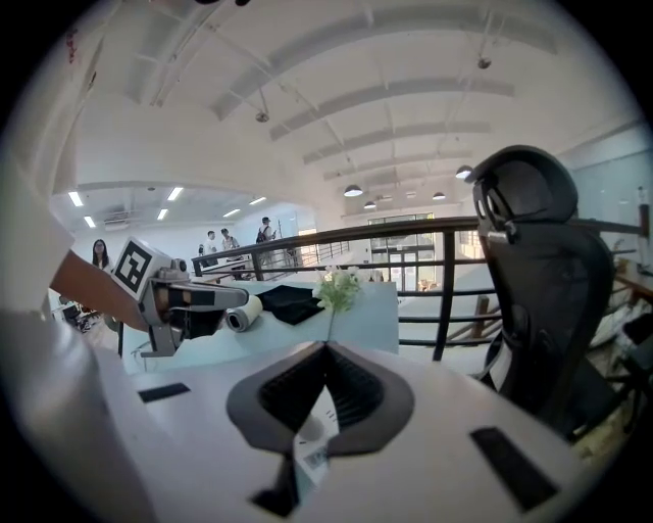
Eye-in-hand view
Query: Which one is deeper in the image, pixel (367, 290) or pixel (387, 310)?
Result: pixel (367, 290)
Query: What distance separates pixel (452, 141) from the camera? Give it in centimeters.
Result: around 305 centimeters
Query: What is the depth value of pixel (427, 136)? Give it in centimeters.
Result: around 313 centimeters
